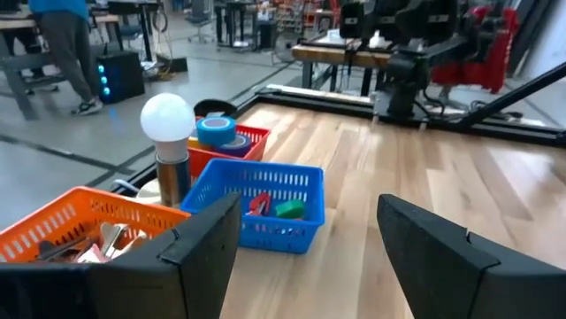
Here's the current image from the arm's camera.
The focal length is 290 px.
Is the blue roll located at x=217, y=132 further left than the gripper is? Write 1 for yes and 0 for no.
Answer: 1
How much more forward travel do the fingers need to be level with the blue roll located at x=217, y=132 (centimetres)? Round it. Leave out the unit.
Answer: 32
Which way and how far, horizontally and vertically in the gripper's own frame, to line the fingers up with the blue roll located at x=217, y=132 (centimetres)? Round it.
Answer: left 11, then down 5
